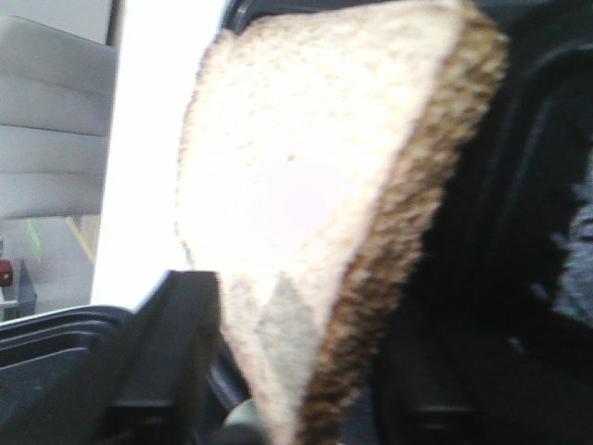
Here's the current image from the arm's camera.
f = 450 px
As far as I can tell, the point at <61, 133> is 49 in from the camera.
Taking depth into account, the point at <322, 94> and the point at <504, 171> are 2 in apart.
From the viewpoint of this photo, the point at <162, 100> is 15 in away.
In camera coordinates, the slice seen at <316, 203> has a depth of 4 in.
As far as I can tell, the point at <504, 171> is 4 in from the camera.
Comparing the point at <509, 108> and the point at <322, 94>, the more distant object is the point at <322, 94>.
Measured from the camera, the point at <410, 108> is 4 in away.
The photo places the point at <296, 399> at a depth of 4 in.
